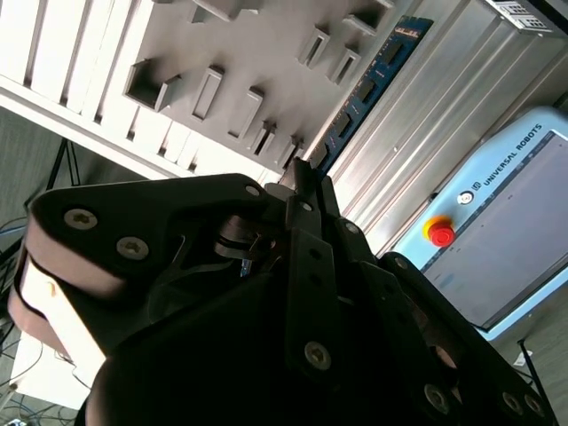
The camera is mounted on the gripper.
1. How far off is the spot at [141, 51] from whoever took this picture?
36.0 cm
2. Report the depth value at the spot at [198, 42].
35.3 cm
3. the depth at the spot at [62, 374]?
173.6 cm
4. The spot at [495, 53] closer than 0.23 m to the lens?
no
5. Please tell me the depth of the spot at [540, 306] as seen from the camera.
165.4 cm
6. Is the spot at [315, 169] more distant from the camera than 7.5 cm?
yes
